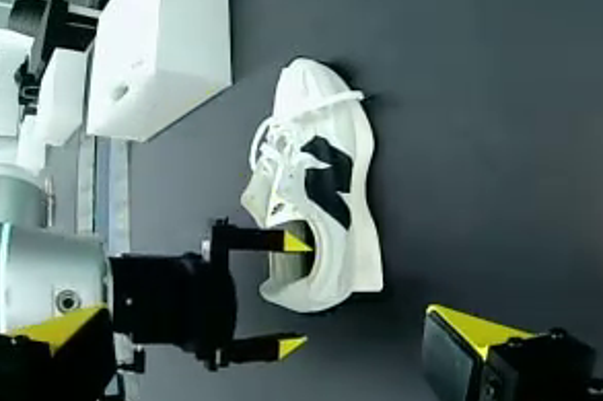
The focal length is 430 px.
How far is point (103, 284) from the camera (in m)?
0.278
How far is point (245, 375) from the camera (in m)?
0.602
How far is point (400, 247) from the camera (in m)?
0.423
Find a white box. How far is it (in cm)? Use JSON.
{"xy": [163, 29], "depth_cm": 63.3}
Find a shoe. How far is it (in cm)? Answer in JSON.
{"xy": [309, 155], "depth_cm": 44.4}
